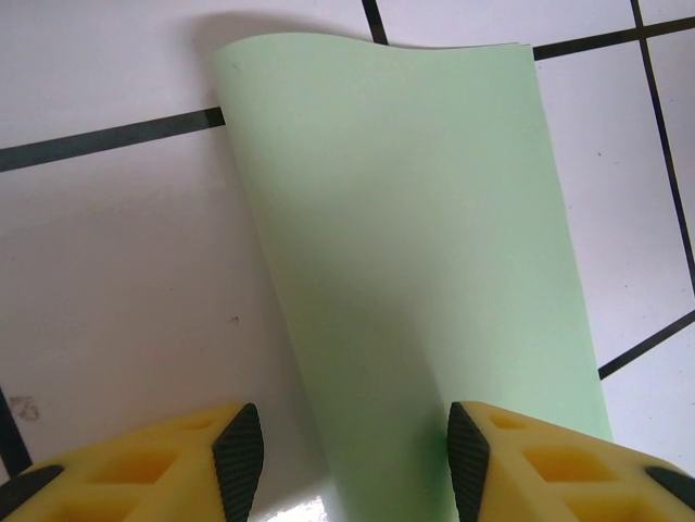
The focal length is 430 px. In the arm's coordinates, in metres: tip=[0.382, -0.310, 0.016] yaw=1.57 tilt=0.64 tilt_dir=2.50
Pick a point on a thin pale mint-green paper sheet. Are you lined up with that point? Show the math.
Thin pale mint-green paper sheet: pixel (396, 168)
Going straight down, the gripper lands at: (343, 413)
Error right in the picture: about 0.014 m
Error up in the picture: about 0.058 m
Picture right, in the arm's axes = (cos(yaw), sin(yaw)) = (cos(1.57), sin(1.57)) = (0.001, 1.000)
Picture up, in the arm's axes = (-sin(yaw), cos(yaw)) = (-1.000, 0.001)
Move = error right * picture right + error up * picture up = 0.014 * (0.001, 1.000) + 0.058 * (-1.000, 0.001) = (-0.058, 0.014) m
Target = tip + move = (0.382, -0.310) + (-0.058, 0.014) = (0.324, -0.296) m
Distance to move = sqrt((-0.058)^2 + 0.014^2) = 0.060 m
Lined up (within 0.02 m)? 0.060 >= 0.02, so no
